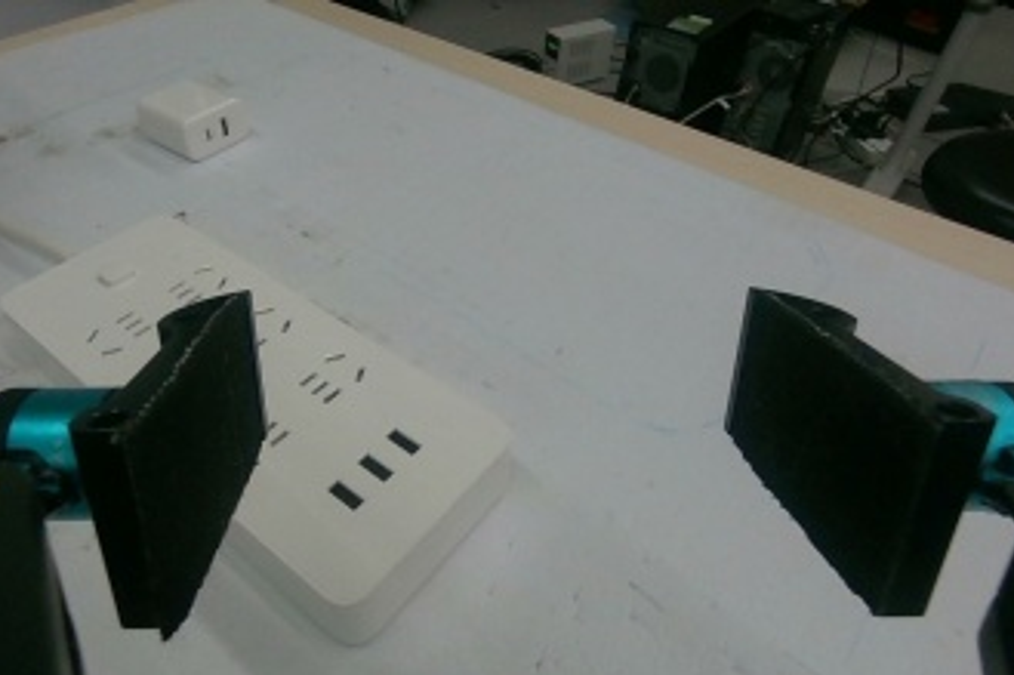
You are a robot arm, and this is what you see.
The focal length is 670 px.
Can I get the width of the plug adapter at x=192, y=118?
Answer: 67 millimetres.
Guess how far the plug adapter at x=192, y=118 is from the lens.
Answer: 401 millimetres.
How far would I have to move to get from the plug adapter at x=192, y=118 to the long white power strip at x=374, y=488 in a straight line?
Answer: 293 millimetres.
